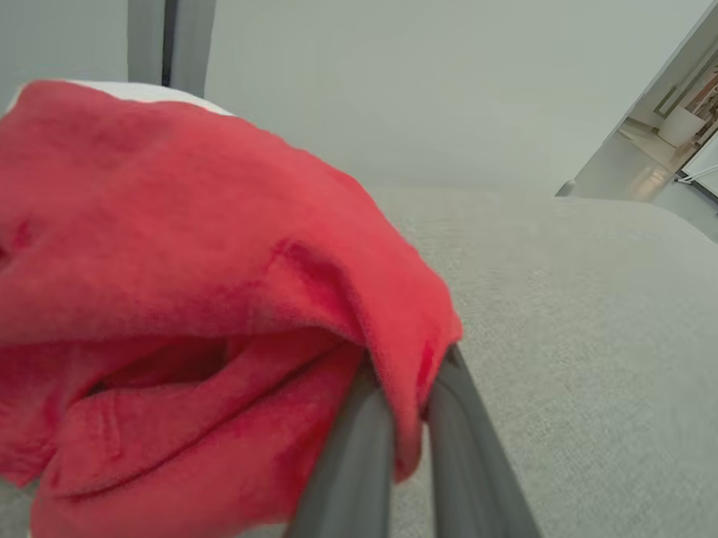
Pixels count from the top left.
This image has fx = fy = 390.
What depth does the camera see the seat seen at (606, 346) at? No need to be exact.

10 inches

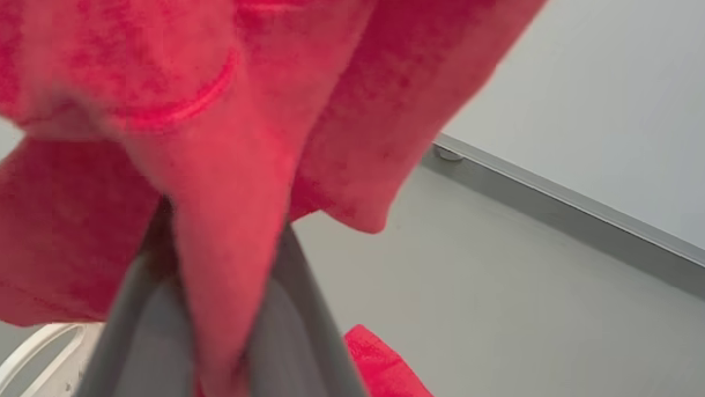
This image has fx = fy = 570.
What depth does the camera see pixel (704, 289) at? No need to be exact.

28 inches

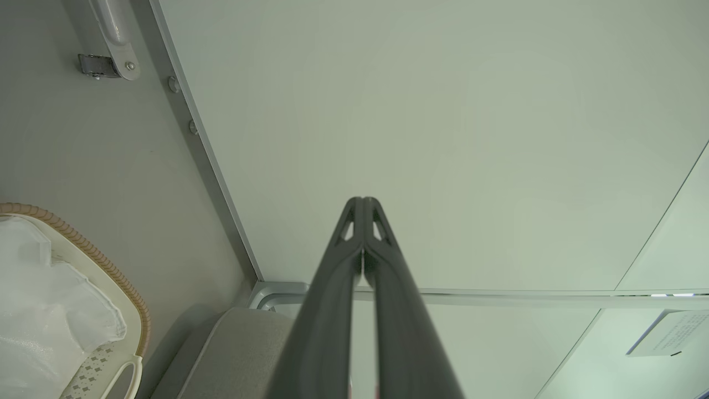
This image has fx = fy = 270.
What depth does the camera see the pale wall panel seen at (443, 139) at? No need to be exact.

23 inches

